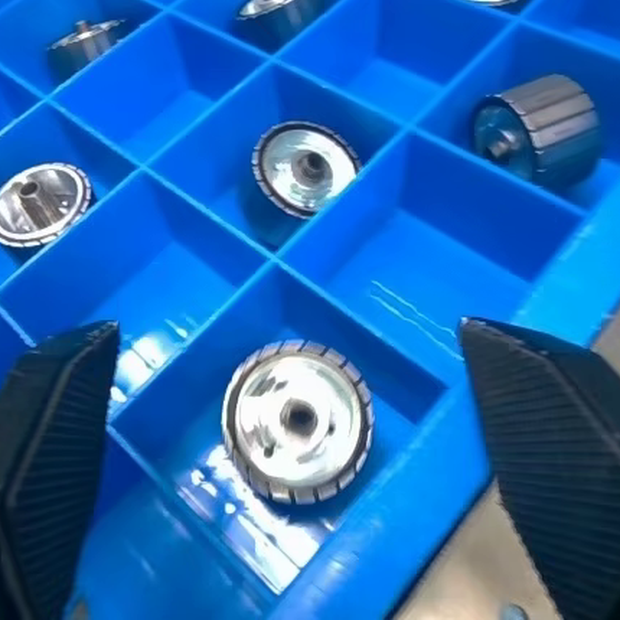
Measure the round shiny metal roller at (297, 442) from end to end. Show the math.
Actual size ≈ 4.1 cm
Edge pixels: (297, 341), (297, 502)
Size in the image = 502 − 341 = 161 px
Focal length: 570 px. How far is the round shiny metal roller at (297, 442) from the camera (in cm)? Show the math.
Distance from the camera = focal length × actual size / size in the image = 570 × 4.1 / 161 = 14.5 cm
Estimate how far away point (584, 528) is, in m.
0.068
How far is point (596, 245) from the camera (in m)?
0.117
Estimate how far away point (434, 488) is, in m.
0.097
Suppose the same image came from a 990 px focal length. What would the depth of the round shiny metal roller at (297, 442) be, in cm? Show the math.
Distance from the camera = focal length × actual size / size in the image = 990 × 4.1 / 161 = 25.2 cm
